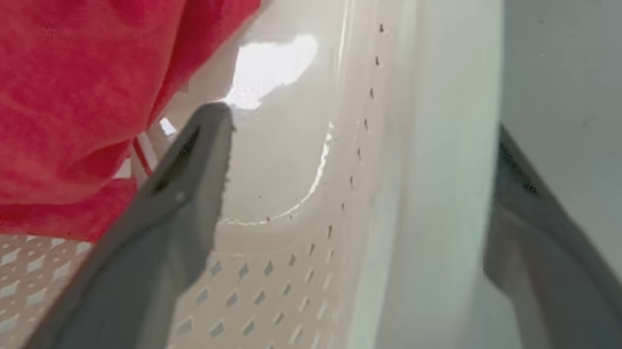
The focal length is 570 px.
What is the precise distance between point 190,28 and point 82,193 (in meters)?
0.084

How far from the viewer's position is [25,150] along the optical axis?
0.209 meters

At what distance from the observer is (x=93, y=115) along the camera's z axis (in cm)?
21.6

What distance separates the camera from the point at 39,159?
0.212m

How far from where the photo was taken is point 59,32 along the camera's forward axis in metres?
0.204

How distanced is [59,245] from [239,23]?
0.132 meters

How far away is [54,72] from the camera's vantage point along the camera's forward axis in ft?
0.678

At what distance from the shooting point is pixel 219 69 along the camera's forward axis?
27.7 centimetres

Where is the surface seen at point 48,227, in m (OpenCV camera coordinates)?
(-0.114, 0.022, 0.258)

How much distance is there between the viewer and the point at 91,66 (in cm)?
21.3

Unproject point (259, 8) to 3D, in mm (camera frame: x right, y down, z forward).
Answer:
(-25, -80, 266)

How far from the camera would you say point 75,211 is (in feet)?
0.836

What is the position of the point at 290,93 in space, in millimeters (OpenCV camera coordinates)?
(-11, -40, 277)

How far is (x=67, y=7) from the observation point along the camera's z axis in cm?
20.5
